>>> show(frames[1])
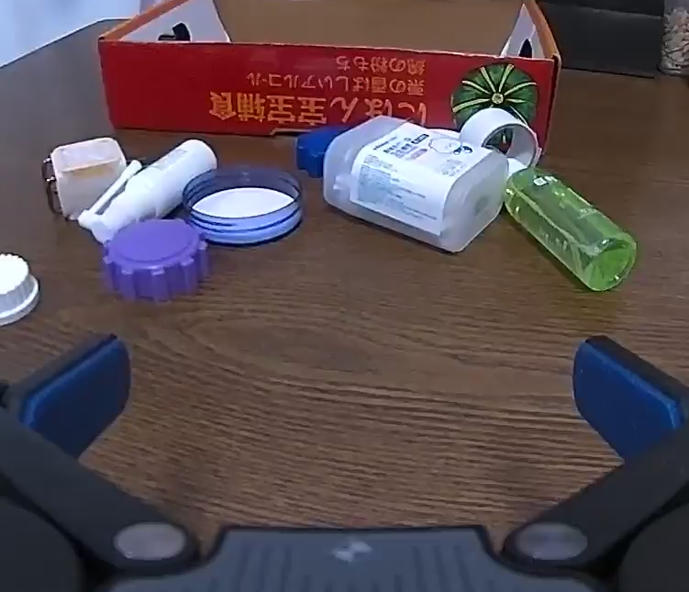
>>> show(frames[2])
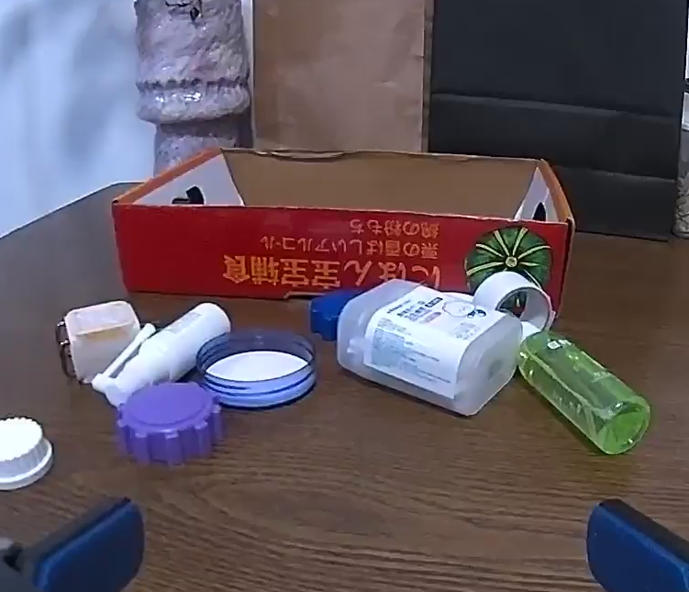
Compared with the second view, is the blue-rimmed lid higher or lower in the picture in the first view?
higher
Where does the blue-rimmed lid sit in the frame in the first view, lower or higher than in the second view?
higher
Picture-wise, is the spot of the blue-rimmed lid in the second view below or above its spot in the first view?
below
